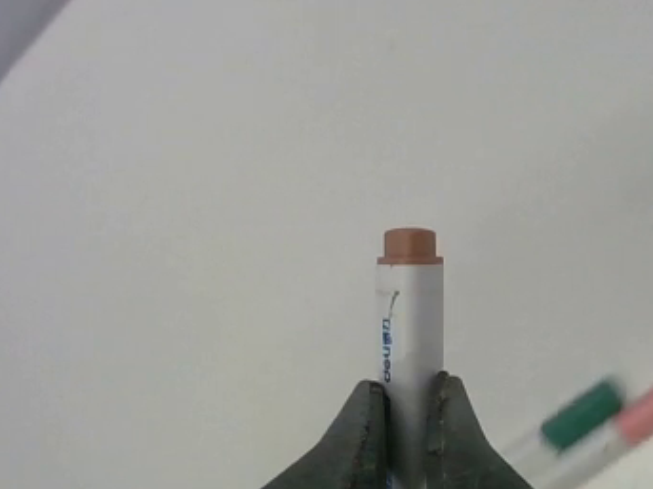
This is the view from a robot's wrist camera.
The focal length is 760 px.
* **green cap pixel:** (585, 408)
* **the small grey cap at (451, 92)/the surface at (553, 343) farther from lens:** Not in this picture
* **white pen (x, y):** (408, 316)
